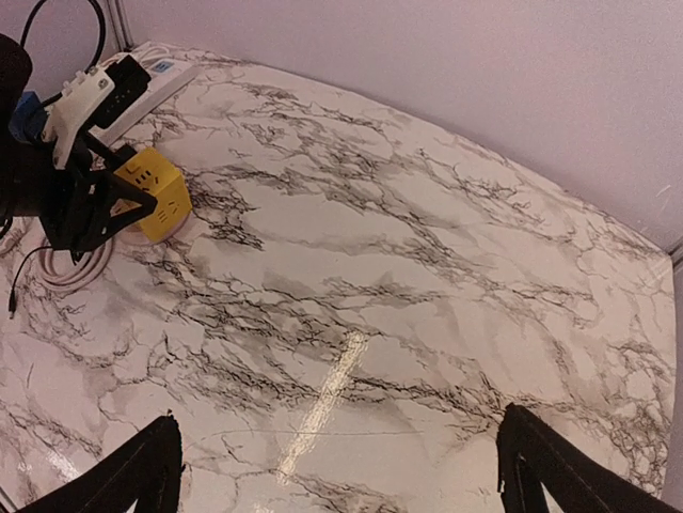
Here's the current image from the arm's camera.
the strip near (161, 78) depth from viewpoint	51.0 cm
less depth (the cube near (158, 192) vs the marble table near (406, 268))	the cube
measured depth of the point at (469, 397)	31.2 cm
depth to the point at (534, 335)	35.0 cm
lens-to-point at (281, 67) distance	58.8 cm
